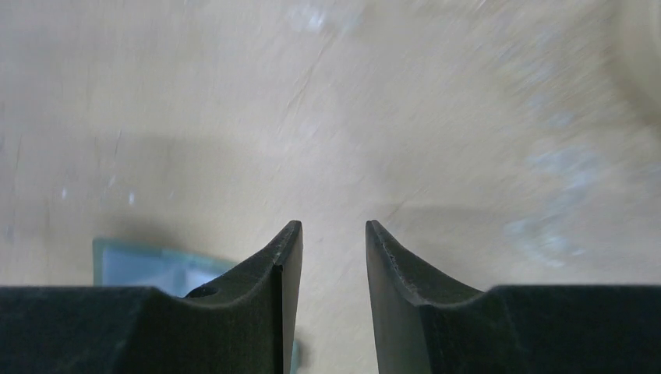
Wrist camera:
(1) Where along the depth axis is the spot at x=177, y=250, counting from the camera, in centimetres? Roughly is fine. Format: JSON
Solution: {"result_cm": 24}
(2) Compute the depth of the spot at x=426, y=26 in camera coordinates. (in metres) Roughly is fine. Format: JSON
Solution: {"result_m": 0.18}
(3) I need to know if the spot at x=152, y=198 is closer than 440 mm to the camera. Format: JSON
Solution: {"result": true}
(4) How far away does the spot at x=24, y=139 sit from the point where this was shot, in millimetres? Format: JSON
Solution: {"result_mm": 277}
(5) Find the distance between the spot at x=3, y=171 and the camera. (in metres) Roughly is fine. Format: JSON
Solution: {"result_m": 0.29}
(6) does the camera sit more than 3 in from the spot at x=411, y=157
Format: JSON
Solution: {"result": true}
